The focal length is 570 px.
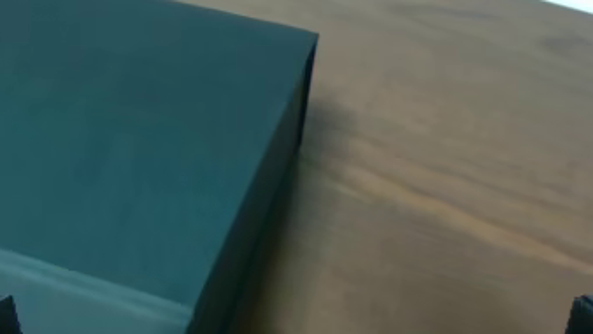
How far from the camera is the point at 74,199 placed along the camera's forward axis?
7.91 inches

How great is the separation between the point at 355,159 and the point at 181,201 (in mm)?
173

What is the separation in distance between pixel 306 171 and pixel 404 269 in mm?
85

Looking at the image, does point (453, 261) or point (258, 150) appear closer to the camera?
point (258, 150)

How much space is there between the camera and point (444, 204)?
1.109 feet

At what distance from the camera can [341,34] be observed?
469mm

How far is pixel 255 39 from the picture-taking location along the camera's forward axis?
0.289 meters

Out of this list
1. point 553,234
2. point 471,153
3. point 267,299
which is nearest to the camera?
point 267,299

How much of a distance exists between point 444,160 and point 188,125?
0.193m

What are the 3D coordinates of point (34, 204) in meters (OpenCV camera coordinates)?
(-0.091, 0.013, 0.197)

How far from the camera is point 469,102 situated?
417mm

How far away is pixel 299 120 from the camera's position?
320mm

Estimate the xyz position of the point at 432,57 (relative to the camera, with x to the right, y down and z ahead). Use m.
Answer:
(0.110, -0.089, 0.456)

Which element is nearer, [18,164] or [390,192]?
[18,164]

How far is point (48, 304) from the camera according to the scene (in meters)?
0.178

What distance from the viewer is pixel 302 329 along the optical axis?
10.62 inches

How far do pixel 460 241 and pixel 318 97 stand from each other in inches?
5.66

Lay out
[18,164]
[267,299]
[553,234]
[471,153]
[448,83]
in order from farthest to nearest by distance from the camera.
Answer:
[448,83] > [471,153] > [553,234] > [267,299] > [18,164]

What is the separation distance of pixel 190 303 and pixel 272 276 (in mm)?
114

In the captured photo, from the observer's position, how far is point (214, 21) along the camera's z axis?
298 mm

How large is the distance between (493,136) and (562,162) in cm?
4.6

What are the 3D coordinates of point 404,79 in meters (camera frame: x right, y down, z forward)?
(0.081, -0.066, 0.429)
